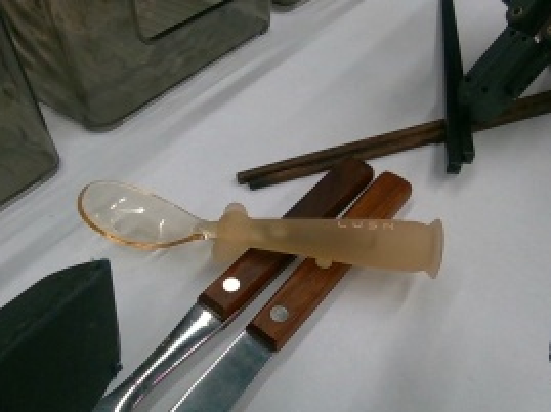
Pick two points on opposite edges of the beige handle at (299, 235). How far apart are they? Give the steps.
True span: about 7.8 cm
Edge pixels: (217, 229), (442, 248)
Span in pixels = sqrt((442 - 217)^2 + (248 - 229)^2) = 226 px
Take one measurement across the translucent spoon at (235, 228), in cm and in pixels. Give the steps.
True span: about 12.6 cm
Edge pixels: (81, 210), (441, 253)
Span in pixels = sqrt((441 - 81)^2 + (253 - 210)^2) = 363 px
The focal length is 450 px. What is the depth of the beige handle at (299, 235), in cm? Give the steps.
Distance from the camera = focal length * true span / span in pixels = 450 * 7.8 / 226 = 15.5 cm
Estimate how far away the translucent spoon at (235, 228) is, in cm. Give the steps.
Distance from the camera = focal length * true span / span in pixels = 450 * 12.6 / 363 = 15.6 cm
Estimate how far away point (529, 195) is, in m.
0.21
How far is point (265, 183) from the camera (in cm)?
19.8
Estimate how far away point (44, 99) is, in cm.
22.0
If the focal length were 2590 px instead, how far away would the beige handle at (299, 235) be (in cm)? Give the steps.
Distance from the camera = focal length * true span / span in pixels = 2590 * 7.8 / 226 = 89.4 cm
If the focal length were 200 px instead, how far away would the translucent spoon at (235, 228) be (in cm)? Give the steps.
Distance from the camera = focal length * true span / span in pixels = 200 * 12.6 / 363 = 6.9 cm
